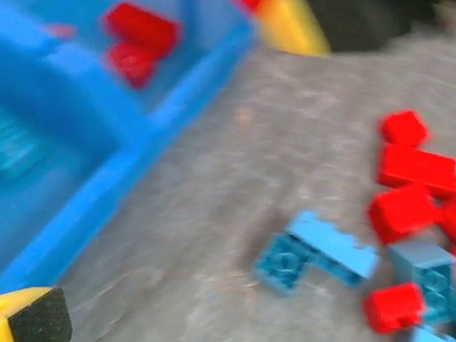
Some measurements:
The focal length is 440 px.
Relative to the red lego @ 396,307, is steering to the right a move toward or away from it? Toward
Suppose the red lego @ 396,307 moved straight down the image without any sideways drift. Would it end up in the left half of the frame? No
